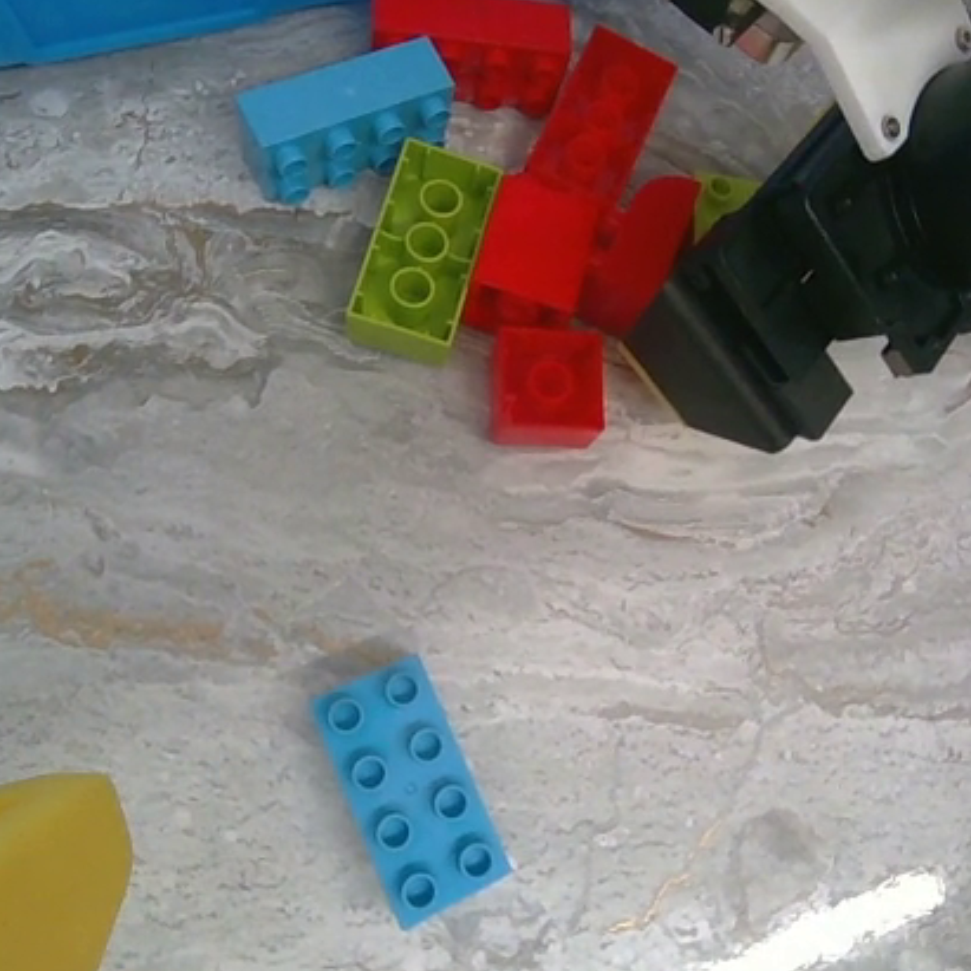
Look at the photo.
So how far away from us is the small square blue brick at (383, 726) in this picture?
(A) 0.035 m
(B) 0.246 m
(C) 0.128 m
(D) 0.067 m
(B)
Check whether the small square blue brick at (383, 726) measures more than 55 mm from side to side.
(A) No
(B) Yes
(A)
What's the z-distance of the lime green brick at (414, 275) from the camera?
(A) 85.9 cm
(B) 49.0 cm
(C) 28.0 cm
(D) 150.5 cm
(C)
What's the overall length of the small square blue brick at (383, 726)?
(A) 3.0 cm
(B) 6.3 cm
(B)
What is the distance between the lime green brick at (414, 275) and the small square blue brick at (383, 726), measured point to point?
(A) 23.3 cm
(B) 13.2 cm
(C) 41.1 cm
(B)
